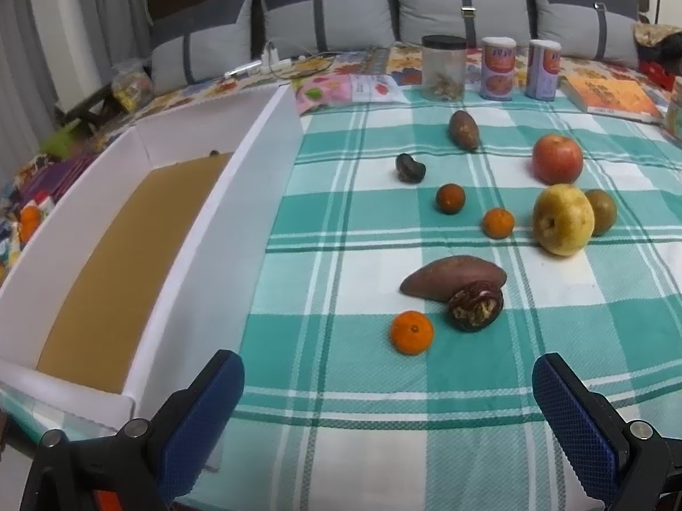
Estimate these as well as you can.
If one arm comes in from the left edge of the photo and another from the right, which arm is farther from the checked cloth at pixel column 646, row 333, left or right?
left
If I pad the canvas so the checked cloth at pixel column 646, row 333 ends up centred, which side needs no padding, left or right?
left
